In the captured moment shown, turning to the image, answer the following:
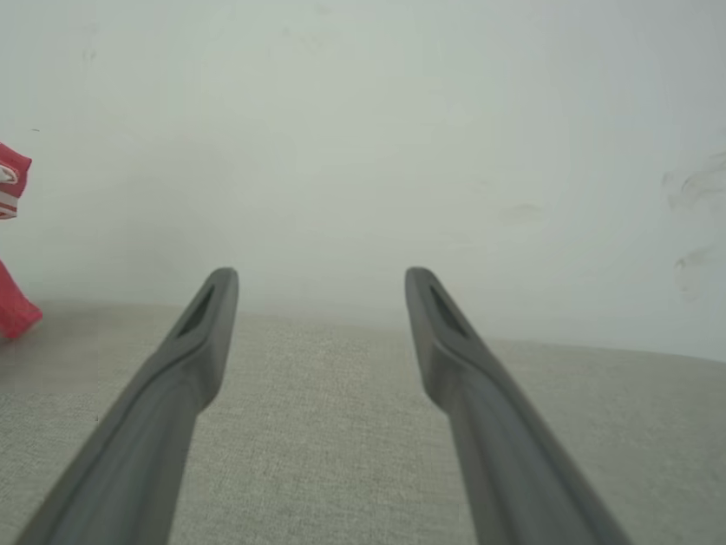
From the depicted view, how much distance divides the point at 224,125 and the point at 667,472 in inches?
20.85

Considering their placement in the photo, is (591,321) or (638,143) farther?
(591,321)

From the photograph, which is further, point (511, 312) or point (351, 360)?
point (511, 312)

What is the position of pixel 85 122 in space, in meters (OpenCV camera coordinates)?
(-0.377, -0.204, 0.527)

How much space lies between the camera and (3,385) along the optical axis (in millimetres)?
284

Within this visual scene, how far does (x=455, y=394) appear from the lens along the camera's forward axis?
79mm

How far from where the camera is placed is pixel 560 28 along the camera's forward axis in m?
0.446

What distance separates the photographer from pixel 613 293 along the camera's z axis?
562 mm

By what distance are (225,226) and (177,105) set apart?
0.168 metres

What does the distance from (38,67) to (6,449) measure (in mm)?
515

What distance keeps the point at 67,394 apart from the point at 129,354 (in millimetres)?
57

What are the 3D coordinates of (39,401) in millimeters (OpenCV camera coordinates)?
(-225, 90, 271)

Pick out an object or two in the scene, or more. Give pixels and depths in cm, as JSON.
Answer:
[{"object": "pale wall", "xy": [373, 121], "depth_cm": 49.9}]

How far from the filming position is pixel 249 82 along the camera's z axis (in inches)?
19.30

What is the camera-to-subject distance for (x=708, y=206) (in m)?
0.508

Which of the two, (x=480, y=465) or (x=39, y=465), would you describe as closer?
(x=480, y=465)

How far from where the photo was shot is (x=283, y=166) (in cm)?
52.8

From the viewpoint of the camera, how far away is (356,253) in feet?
1.868
